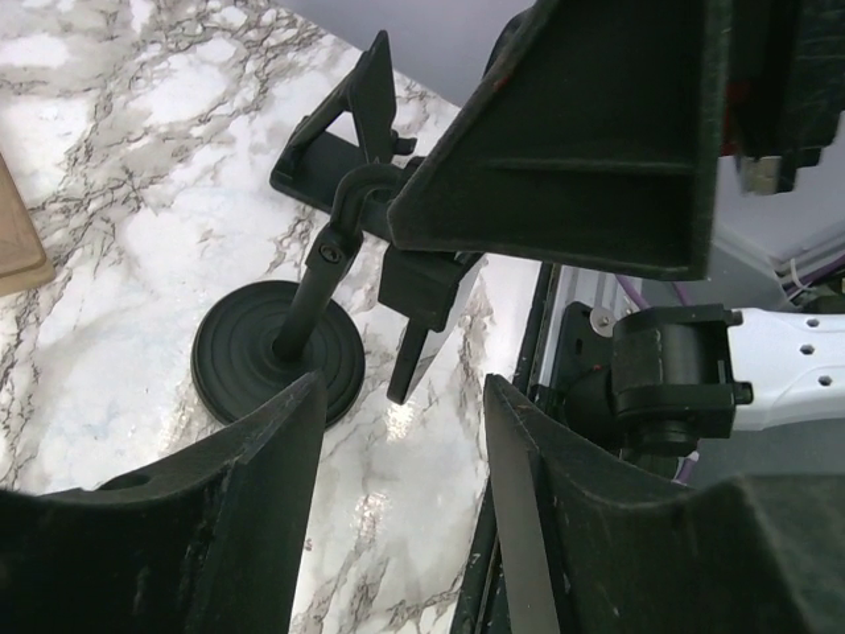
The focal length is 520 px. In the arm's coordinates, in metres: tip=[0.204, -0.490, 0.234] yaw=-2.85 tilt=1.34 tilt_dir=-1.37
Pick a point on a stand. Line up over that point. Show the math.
Stand: at (297, 324)
Spot straight below the gripper: (294, 486)
Offset right in the image ≈ -0.018 m
Offset up in the image ≈ 0.074 m
Image right, in the arm's axes = (cos(yaw), sin(yaw)) = (cos(-2.85), sin(-2.85)) = (-0.958, -0.287)
Image up, in the arm's axes = (-sin(yaw), cos(yaw)) = (0.287, -0.958)
Move = offset right × image right + offset up × image up = -0.018 × (-0.958, -0.287) + 0.074 × (0.287, -0.958) = (0.038, -0.066) m
Goal = tip + move = (0.204, -0.490) + (0.038, -0.066) = (0.242, -0.556) m
Length of the move = √(0.038² + (-0.066)²) = 0.076 m
Lined up to begin with (within 0.02 m)? 0.076 ≥ 0.02, so no
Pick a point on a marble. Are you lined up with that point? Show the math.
Marble: at (151, 112)
Spot straight below the gripper: (294, 486)
Offset right in the image ≈ -0.136 m
Offset up in the image ≈ 0.262 m
Image right, in the arm's axes = (cos(yaw), sin(yaw)) = (cos(-2.85), sin(-2.85)) = (-0.958, -0.287)
Image up, in the arm's axes = (-sin(yaw), cos(yaw)) = (0.287, -0.958)
Move = offset right × image right + offset up × image up = -0.136 × (-0.958, -0.287) + 0.262 × (0.287, -0.958) = (0.205, -0.212) m
Goal = tip + move = (0.204, -0.490) + (0.205, -0.212) = (0.409, -0.702) m
Length of the move = √(0.205² + (-0.212)²) = 0.295 m
Lined up (within 0.02 m)? 0.295 ≥ 0.02, so no
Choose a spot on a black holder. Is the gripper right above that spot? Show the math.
Black holder: at (314, 161)
Spot straight below the gripper: (294, 486)
Offset right in the image ≈ -0.013 m, after correcting for the viewing angle (in raw pixels, the point is right of the landing spot)
Offset up in the image ≈ 0.247 m
Image right, in the arm's axes = (cos(yaw), sin(yaw)) = (cos(-2.85), sin(-2.85)) = (-0.958, -0.287)
Image up, in the arm's axes = (-sin(yaw), cos(yaw)) = (0.287, -0.958)
Move = offset right × image right + offset up × image up = -0.013 × (-0.958, -0.287) + 0.247 × (0.287, -0.958) = (0.083, -0.233) m
Goal = tip + move = (0.204, -0.490) + (0.083, -0.233) = (0.287, -0.723) m
Length of the move = √(0.083² + (-0.233)²) = 0.247 m
Lined up (within 0.02 m)? 0.247 ≥ 0.02, so no
